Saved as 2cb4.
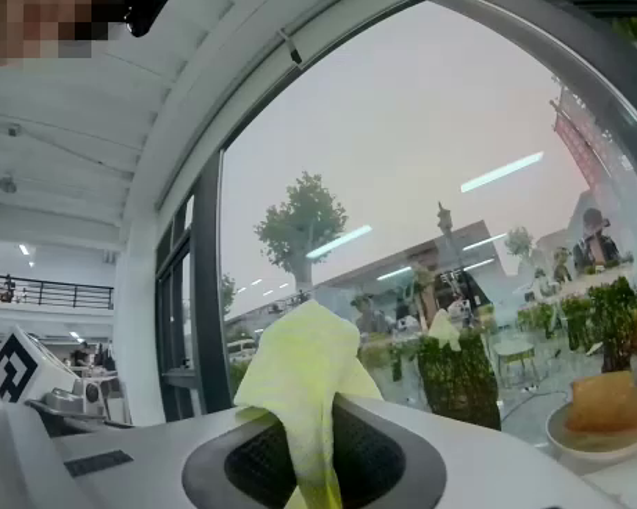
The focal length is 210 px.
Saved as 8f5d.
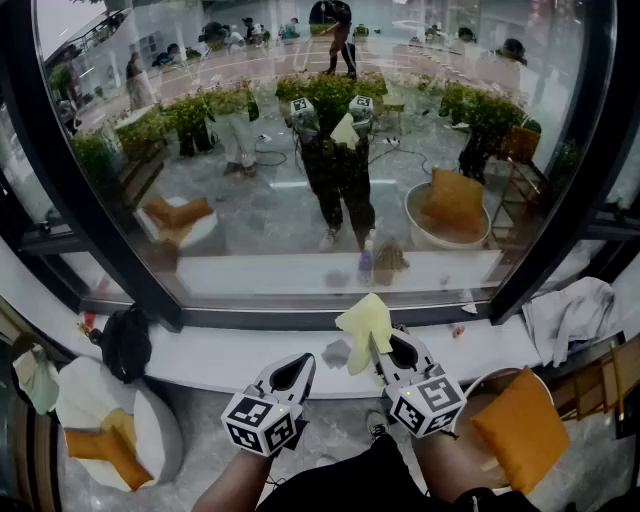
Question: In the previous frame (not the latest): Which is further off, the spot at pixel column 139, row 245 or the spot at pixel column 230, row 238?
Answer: the spot at pixel column 139, row 245

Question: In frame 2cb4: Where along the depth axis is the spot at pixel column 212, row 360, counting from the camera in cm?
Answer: 77.5 cm

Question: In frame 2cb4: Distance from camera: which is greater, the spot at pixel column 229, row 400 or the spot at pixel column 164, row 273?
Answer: the spot at pixel column 164, row 273

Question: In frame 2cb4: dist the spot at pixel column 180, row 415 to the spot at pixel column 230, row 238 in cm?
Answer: 135.3 cm

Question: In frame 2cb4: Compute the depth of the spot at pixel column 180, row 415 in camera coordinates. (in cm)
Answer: 109.2 cm

